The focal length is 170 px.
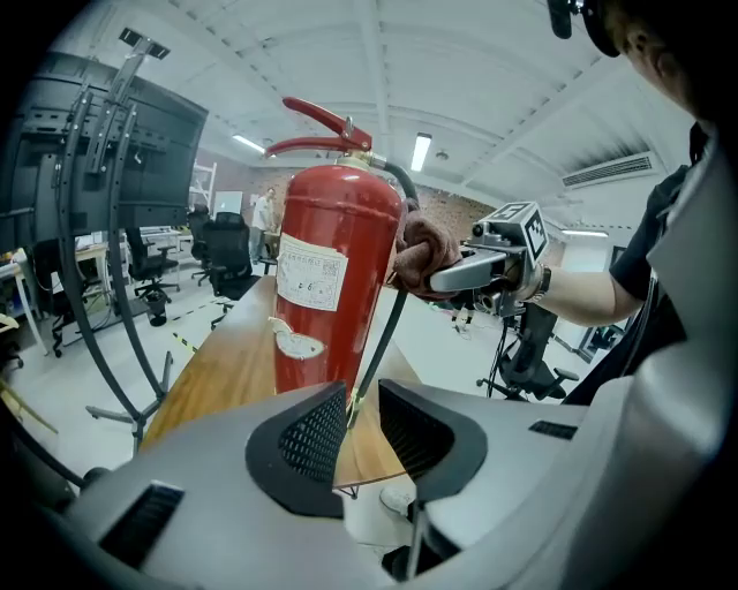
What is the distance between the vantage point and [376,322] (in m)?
0.731

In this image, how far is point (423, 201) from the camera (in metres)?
3.545

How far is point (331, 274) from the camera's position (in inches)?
5.79

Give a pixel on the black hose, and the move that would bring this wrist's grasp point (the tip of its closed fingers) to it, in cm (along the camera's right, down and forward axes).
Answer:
(386, 327), offset (2.6, 0.5, 14.3)

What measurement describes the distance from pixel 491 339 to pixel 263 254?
514.3cm

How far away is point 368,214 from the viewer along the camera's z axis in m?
0.138

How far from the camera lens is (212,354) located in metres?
0.341

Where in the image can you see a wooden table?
[212, 375]

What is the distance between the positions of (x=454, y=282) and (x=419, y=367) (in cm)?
173.4

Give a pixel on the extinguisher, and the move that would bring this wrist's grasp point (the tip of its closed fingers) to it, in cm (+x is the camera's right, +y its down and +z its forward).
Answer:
[336, 277], offset (-3.2, -6.3, 3.9)

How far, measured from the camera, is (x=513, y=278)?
183 mm

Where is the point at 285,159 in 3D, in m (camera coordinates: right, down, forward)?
(-1.984, -3.273, 3.602)

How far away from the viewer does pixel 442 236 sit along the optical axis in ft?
0.560

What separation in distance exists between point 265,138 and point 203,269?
302.4cm

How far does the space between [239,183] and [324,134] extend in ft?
9.438

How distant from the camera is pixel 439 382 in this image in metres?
1.467

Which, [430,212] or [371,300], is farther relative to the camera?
[430,212]

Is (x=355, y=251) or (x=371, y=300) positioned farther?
(x=371, y=300)

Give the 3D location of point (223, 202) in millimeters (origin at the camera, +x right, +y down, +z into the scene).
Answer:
(-3839, -2361, 3701)
